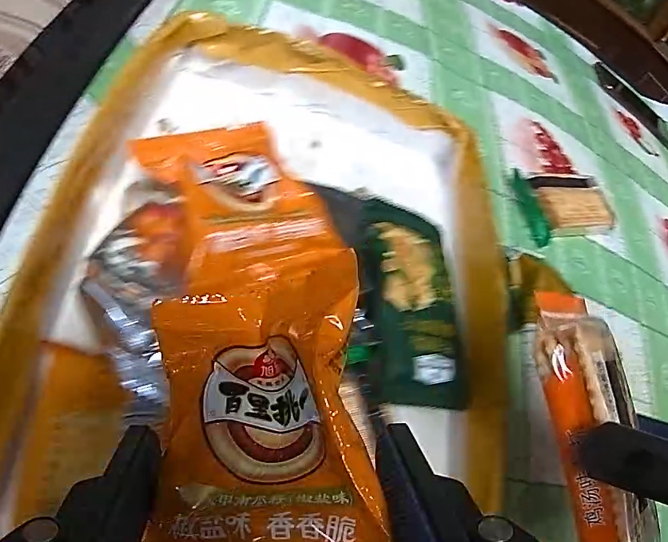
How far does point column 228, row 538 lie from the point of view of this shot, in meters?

Somewhere near 0.090 meters.

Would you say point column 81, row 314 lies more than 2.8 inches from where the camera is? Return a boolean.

True

